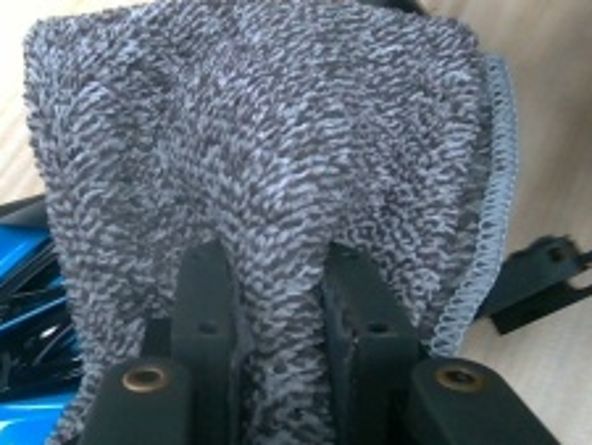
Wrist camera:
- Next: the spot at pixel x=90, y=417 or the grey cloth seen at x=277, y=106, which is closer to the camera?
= spot at pixel x=90, y=417
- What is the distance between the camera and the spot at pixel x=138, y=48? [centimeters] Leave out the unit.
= 10.5
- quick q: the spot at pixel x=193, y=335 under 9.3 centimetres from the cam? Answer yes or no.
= Yes
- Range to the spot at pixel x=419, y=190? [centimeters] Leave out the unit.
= 9.9
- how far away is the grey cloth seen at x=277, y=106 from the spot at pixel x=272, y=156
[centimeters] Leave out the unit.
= 0.9
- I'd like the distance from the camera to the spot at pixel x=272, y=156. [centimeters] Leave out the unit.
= 9.1
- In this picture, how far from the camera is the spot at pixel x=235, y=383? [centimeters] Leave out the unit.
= 7.4
